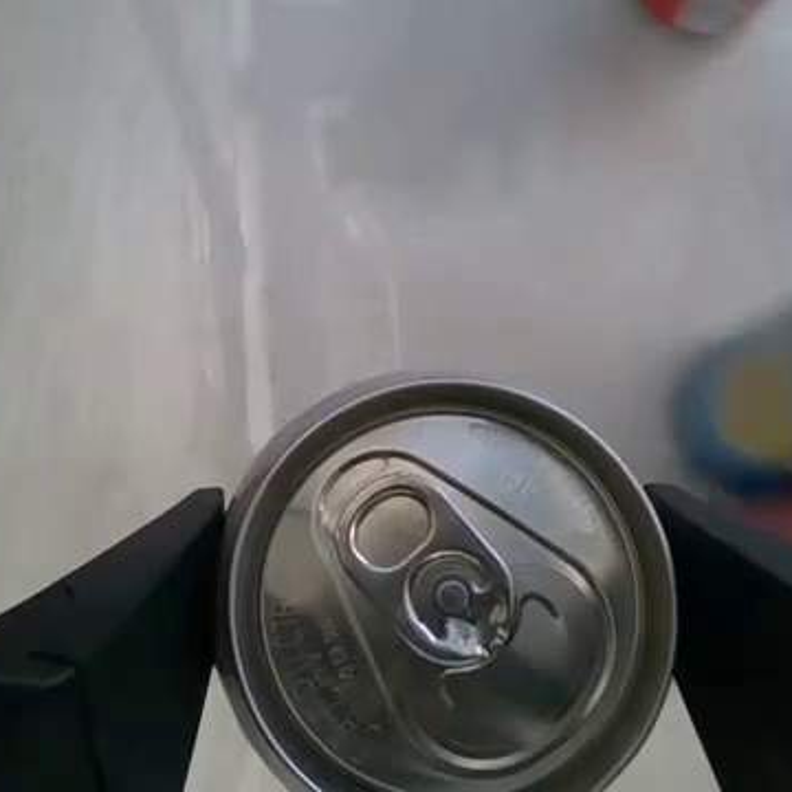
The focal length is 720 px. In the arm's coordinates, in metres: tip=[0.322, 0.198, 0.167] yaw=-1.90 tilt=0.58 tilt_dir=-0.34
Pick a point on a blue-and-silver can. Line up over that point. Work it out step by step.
Blue-and-silver can: pixel (449, 584)
Where the gripper would land: (434, 519)
Offset right in the picture ≈ 0.000 m
Offset up in the picture ≈ -0.009 m
Picture right, in the arm's axes = (cos(yaw), sin(yaw)) = (cos(-1.90), sin(-1.90)) = (-0.323, -0.946)
Picture up, in the arm's axes = (-sin(yaw), cos(yaw)) = (0.946, -0.323)
Move = offset right · picture right + offset up · picture up = 0.000 · (-0.323, -0.946) + (-0.009) · (0.946, -0.323) = (-0.009, 0.003) m
Goal = tip + move = (0.322, 0.198) + (-0.009, 0.003) = (0.313, 0.201) m
Distance to move = √((-0.009)² + 0.003²) = 0.009 m
Lined up to begin with (within 0.02 m)? 0.009 < 0.02, so yes
